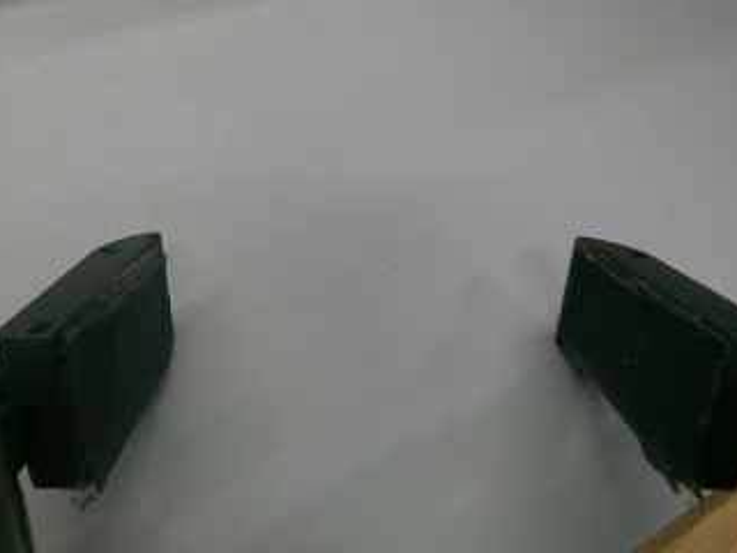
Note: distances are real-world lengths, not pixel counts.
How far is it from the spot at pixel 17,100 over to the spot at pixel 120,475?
11.9 cm
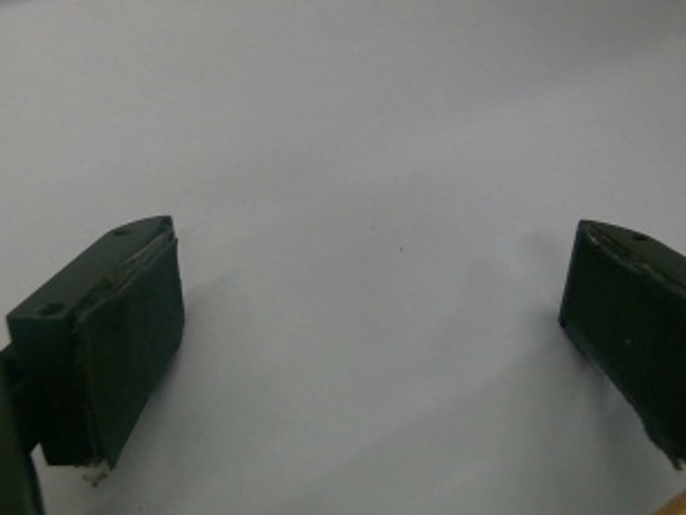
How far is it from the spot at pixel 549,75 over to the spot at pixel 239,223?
10.9 cm
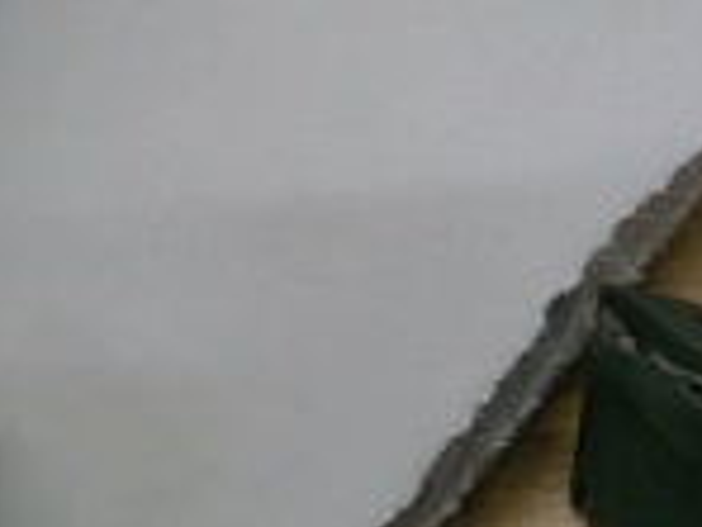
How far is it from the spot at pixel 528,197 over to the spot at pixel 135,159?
4.8 cm
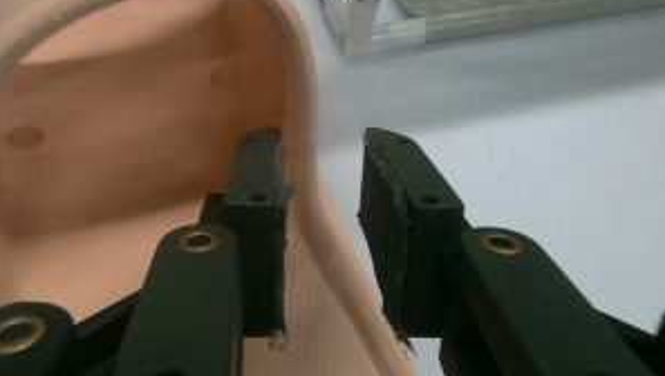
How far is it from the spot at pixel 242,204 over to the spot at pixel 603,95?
18.2 cm
